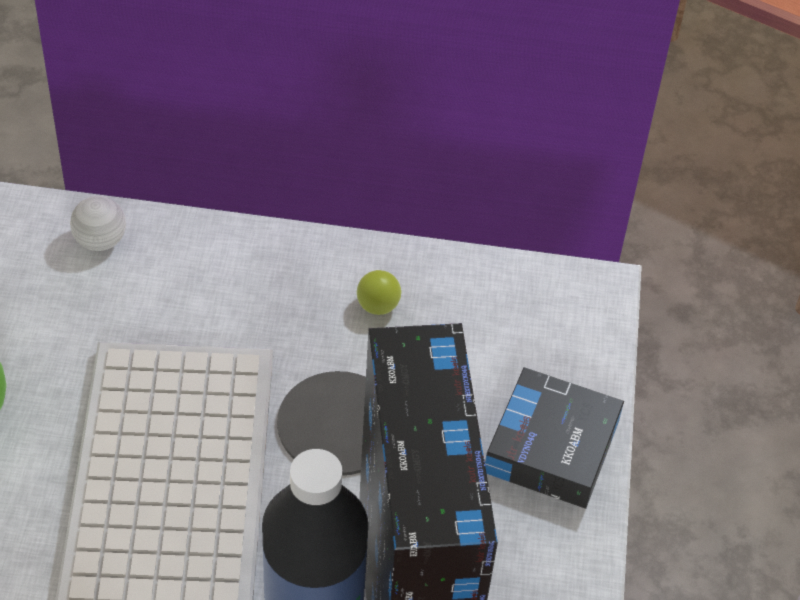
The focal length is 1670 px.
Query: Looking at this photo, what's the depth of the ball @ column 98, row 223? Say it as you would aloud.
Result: one hundred twenty-eight centimetres
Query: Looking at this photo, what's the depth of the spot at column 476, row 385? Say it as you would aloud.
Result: one hundred twenty-five centimetres
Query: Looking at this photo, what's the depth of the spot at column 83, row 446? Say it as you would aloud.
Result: one hundred eighteen centimetres
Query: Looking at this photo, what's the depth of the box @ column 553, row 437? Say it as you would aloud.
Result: one hundred nineteen centimetres
